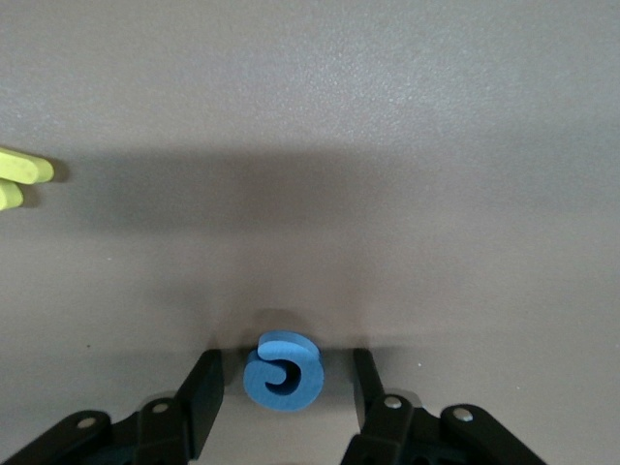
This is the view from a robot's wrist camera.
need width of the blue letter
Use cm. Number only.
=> 3.1
